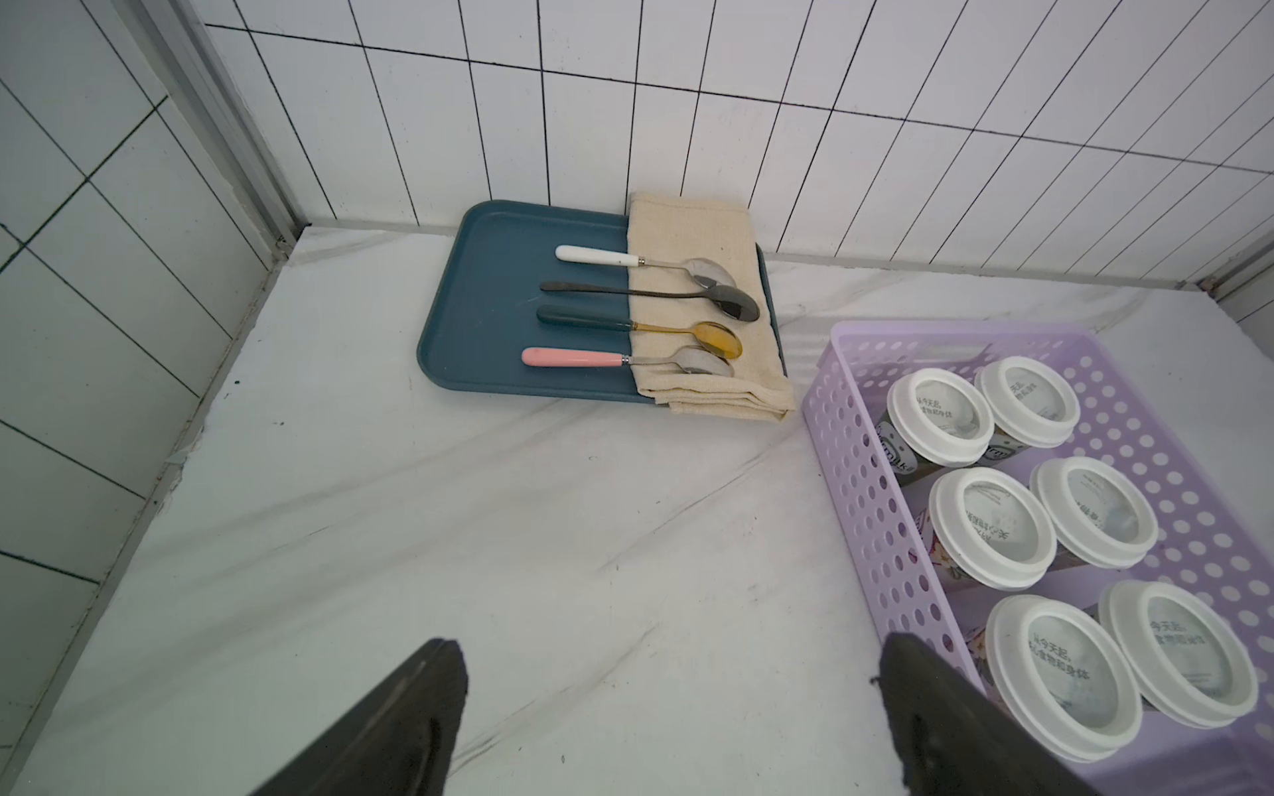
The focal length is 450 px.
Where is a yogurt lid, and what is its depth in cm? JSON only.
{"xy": [1099, 509], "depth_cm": 29.3}
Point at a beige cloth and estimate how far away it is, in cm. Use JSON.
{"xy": [679, 230], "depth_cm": 46.2}
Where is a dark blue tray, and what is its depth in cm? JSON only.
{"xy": [480, 327], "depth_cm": 38.7}
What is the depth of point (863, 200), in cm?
48.9
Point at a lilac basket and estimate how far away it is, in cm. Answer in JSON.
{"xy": [891, 554], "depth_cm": 28.1}
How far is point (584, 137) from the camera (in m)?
0.423
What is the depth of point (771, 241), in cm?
51.2
